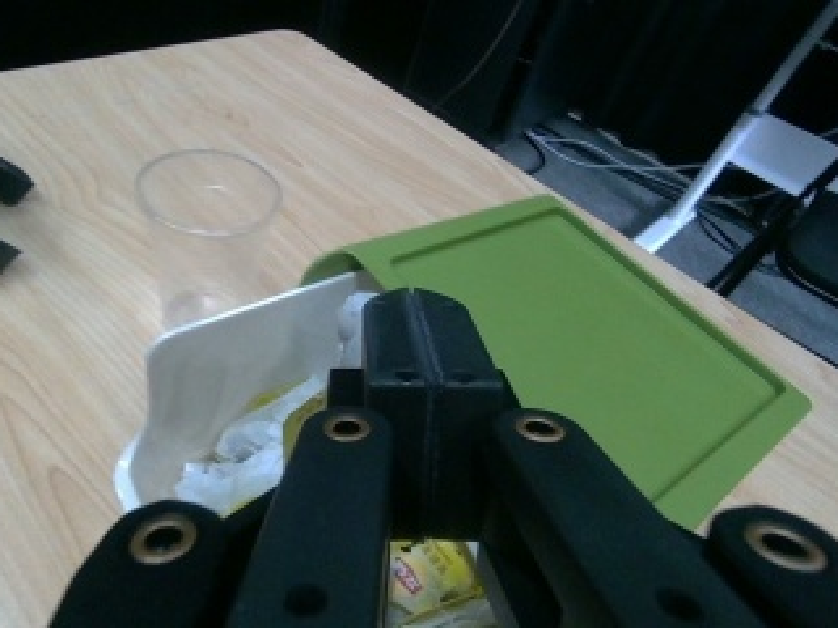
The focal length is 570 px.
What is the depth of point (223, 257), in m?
0.275
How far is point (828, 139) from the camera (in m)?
1.579
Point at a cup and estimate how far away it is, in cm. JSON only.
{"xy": [208, 192], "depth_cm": 31.7}
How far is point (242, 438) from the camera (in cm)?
24.3
